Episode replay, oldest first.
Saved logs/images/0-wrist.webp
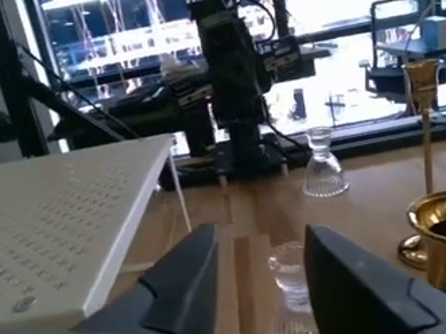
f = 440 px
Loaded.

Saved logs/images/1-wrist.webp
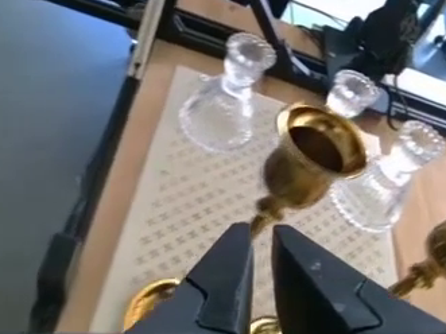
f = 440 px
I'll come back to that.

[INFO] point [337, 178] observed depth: 14.3 cm
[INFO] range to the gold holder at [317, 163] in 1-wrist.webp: 14.5 cm
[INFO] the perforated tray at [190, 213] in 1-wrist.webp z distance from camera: 34.2 cm
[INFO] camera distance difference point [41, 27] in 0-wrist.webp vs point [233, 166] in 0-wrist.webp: 270.7 cm
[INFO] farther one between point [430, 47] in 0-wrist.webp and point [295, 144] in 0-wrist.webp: point [430, 47] in 0-wrist.webp
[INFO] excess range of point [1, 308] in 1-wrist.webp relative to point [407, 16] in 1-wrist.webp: 51.4 cm
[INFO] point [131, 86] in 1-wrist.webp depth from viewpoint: 62.7 cm
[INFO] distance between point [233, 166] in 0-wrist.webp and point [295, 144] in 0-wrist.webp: 12.7 cm
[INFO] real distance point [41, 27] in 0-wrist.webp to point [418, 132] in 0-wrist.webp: 340.7 cm
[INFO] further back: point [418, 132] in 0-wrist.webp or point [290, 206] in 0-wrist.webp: point [418, 132] in 0-wrist.webp
